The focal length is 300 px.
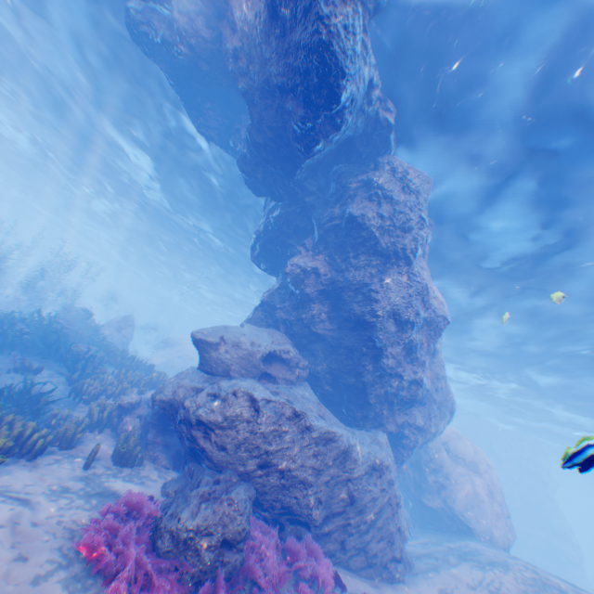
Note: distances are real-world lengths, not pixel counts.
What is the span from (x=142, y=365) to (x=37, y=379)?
20.9ft

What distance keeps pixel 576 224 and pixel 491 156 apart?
4107 millimetres

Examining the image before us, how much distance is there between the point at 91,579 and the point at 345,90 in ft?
32.9

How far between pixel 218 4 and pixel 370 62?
407 centimetres

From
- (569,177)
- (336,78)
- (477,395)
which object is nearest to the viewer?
(336,78)

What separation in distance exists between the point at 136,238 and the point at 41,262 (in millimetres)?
35831

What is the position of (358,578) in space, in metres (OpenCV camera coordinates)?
(1.68, 7.65, 8.06)

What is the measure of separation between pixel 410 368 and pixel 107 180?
25.7 meters

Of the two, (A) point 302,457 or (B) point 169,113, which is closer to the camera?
(A) point 302,457

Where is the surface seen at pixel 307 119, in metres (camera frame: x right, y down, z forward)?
(0.27, -4.46, 7.46)

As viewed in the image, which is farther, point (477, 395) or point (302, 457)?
point (477, 395)

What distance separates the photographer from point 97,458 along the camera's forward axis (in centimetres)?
783

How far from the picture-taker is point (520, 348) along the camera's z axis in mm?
19422

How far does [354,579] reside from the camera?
7.90 metres

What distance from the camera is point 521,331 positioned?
696 inches

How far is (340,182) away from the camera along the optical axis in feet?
34.3

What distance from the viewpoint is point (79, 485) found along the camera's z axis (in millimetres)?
6324

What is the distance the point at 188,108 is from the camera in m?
11.6

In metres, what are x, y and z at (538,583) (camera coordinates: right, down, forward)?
(7.05, 8.35, 8.66)

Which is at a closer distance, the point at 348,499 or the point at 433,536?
the point at 348,499

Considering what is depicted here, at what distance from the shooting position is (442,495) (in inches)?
580

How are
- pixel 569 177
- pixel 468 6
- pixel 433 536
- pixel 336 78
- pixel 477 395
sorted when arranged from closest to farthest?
pixel 336 78 → pixel 468 6 → pixel 569 177 → pixel 433 536 → pixel 477 395

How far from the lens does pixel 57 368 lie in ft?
37.9
